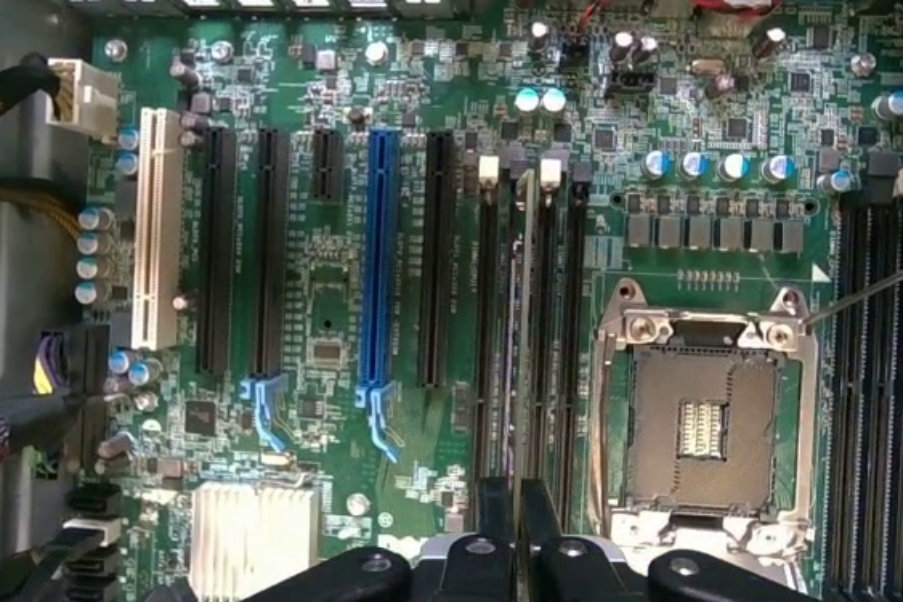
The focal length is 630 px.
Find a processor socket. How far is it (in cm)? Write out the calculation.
Pixel: (704, 411)
Edges: (589, 413), (815, 424)
Apparent size = √((815 - 589)² + (424 - 413)²) = 226 px
Real size ≈ 7.8 cm
Depth = focal length · real size / apparent size = 630 · 7.8 / 226 = 21.7 cm
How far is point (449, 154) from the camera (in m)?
0.22
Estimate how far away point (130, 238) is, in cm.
23.7
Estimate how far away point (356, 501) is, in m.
0.23
